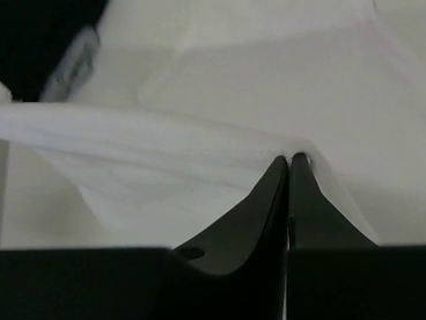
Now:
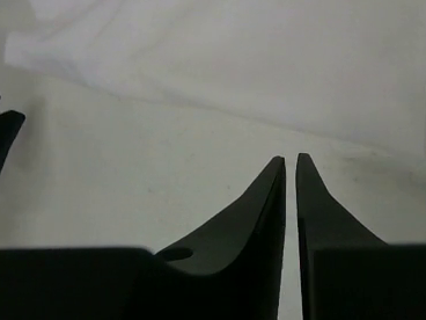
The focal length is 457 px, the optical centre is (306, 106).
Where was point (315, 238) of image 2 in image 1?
on the gripper
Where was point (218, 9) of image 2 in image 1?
[306, 139]
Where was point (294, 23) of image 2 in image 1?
[363, 154]
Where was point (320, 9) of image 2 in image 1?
[382, 147]
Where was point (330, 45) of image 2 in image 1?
[388, 170]
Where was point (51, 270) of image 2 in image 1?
on the gripper
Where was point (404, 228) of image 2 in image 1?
out of view
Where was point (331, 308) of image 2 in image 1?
on the gripper
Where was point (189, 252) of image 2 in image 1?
on the gripper
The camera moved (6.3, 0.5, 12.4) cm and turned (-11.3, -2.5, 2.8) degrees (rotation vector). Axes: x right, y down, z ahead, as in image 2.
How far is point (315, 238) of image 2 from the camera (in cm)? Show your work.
In image 1: it moves with the camera, so can't triangulate
Depth ≈ 8.1 cm
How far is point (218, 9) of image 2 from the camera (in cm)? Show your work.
In image 1: (306, 139)
Lens distortion: small
Corrected for the turn = (306, 139) rotated by (11.3, 2.5, -2.8) degrees = (325, 48)
Parallax in x = 325 - 218 = 107 px
Pixels from centre = 325 - 306 = 19 px
Depth = (focal length × move right - pixels from centre × move ahead) / parallax = (457 × 6.3 - 19 × 12.4) / 107 = (2879.1 - 235.6) / 107 = 2643.5 / 107 = 24.7 cm
